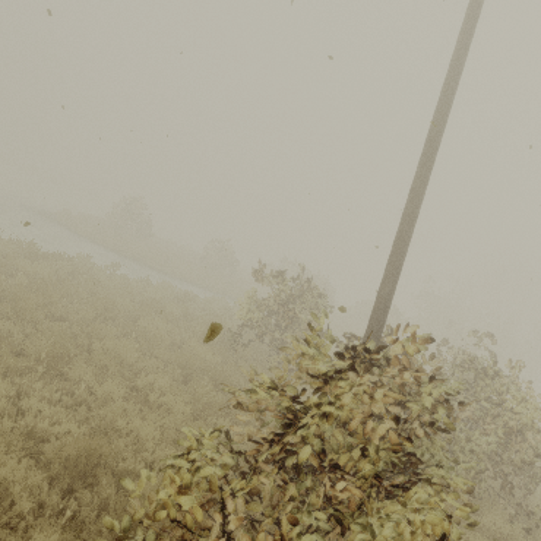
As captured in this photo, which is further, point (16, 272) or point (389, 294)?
point (16, 272)

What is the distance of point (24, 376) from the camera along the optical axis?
6596mm

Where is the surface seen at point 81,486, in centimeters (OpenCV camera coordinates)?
(-189, 223, 484)

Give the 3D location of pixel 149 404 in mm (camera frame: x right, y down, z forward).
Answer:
(-1857, 2174, 7555)

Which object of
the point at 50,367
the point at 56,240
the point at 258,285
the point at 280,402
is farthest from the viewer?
the point at 258,285

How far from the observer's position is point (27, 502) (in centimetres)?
414

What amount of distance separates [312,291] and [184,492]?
9029 mm

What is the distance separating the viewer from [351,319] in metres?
34.7

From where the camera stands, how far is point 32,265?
1277 centimetres

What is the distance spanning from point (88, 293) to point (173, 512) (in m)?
10.3

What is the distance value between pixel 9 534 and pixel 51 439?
1224 mm

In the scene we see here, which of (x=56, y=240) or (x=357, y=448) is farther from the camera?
(x=56, y=240)

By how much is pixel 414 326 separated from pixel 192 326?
31.1 feet

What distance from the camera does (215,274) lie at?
2978cm

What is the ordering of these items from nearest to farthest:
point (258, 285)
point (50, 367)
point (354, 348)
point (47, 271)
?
point (354, 348) < point (50, 367) < point (47, 271) < point (258, 285)

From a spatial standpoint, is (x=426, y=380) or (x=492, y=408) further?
(x=492, y=408)

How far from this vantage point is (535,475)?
7.96 meters

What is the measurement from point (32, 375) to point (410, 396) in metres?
4.99

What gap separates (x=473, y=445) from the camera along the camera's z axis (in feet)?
23.4

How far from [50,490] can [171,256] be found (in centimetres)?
2520
